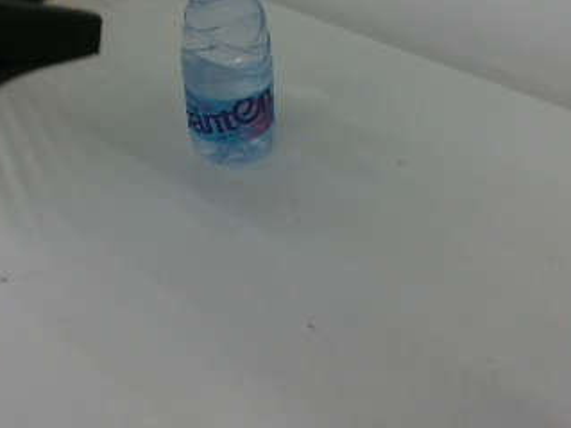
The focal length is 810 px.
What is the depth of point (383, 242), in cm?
51.6
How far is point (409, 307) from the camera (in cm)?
47.0
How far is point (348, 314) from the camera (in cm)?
46.7
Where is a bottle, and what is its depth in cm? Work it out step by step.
Location: (228, 52)
Edges: (180, 50), (272, 46)
Span in pixels = sqrt((272 - 180)**2 + (50 - 46)**2) = 92 px
True span ~ 6.3 cm
Distance from the camera = focal length * true span / span in pixels = 810 * 6.3 / 92 = 55.5 cm
